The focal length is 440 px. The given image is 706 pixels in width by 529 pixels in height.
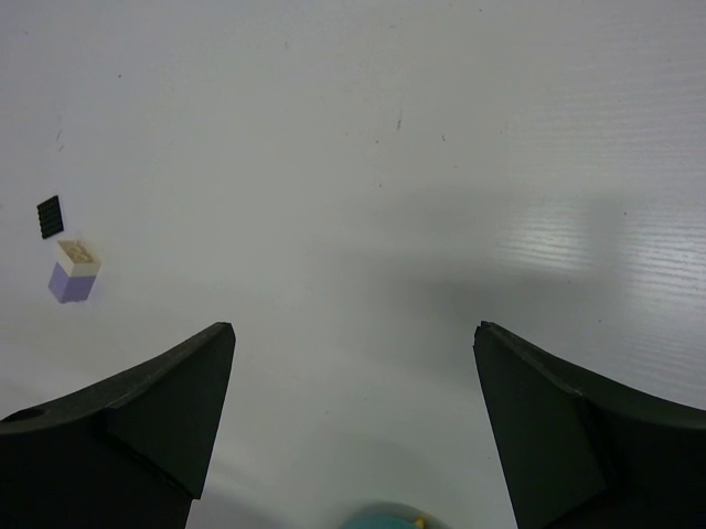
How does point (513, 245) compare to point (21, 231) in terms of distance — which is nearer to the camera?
point (513, 245)

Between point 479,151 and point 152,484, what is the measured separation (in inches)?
11.07

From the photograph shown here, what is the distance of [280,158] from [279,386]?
0.207 m

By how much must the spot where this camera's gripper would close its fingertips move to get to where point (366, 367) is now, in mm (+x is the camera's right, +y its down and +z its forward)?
(7, 58, 206)

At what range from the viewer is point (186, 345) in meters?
0.119

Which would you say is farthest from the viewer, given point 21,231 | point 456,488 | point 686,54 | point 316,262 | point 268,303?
point 21,231

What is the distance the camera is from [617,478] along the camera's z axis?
69 mm

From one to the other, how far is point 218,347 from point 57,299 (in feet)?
1.646

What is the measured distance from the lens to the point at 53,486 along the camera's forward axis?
6.1cm

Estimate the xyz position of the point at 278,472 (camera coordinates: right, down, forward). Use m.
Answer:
(-0.077, 0.189, 0.404)

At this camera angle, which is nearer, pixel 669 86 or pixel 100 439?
pixel 100 439

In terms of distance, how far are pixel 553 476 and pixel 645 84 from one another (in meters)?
0.261

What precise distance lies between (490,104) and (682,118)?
113 mm

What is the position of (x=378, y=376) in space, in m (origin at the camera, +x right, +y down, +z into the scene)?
(0.014, 0.086, 0.350)

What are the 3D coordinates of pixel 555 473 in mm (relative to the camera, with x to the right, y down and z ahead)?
(41, 43, 90)

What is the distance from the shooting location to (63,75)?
54.1 cm

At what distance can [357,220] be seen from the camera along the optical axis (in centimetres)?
35.3

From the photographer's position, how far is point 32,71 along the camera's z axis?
0.573m

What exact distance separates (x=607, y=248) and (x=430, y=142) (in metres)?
0.141

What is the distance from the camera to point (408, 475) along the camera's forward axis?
1.122ft

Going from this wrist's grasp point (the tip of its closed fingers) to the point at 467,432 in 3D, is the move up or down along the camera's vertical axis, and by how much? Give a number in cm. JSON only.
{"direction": "down", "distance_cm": 9.8}

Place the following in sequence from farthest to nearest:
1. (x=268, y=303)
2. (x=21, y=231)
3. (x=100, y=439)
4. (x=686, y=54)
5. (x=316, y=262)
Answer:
(x=21, y=231) → (x=268, y=303) → (x=316, y=262) → (x=686, y=54) → (x=100, y=439)

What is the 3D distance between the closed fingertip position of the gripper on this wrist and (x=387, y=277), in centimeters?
19.6

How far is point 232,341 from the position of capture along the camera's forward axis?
0.505 ft

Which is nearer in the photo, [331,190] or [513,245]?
[513,245]

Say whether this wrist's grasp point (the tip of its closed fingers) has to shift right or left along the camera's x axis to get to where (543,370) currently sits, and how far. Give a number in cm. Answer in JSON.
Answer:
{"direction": "right", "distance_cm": 4.4}

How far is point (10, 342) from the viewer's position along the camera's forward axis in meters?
0.637
